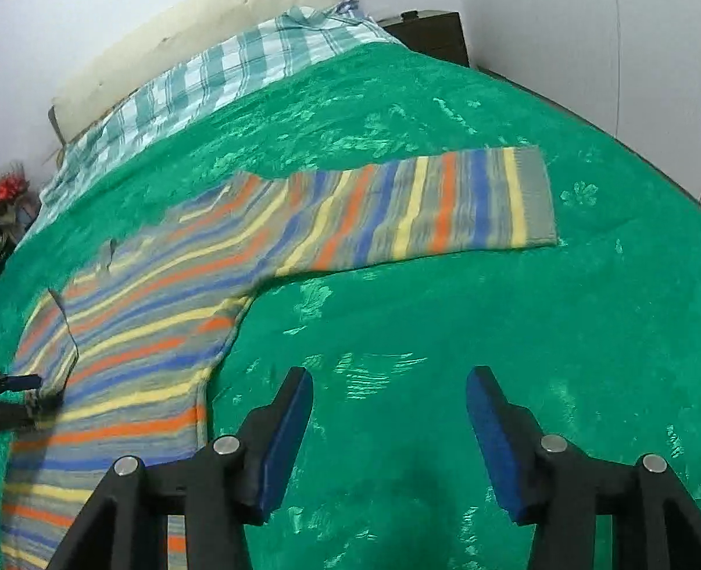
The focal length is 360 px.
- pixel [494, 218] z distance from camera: 9.5 in.
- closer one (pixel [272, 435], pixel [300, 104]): Pixel [272, 435].
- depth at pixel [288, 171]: 15.8 in.
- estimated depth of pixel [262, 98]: 29.2 in.
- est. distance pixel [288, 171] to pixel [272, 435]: 14.4 in.
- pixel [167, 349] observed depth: 10.6 in.
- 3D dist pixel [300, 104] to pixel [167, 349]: 19.4 in.
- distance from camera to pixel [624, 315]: 6.1 in.
